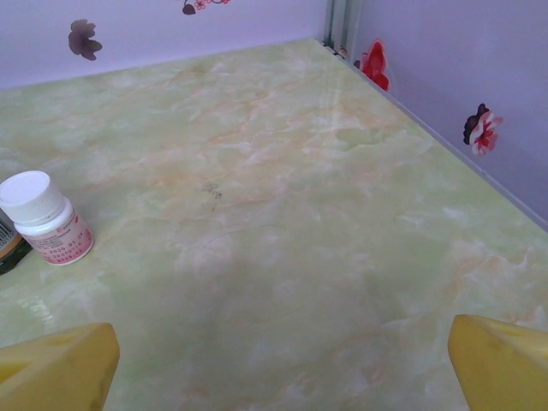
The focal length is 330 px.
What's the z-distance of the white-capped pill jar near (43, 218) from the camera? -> 0.166 meters
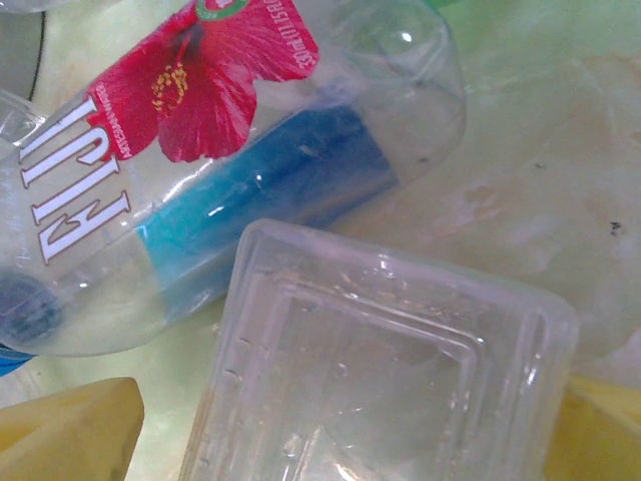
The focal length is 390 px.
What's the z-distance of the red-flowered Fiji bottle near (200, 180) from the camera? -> 0.077 meters
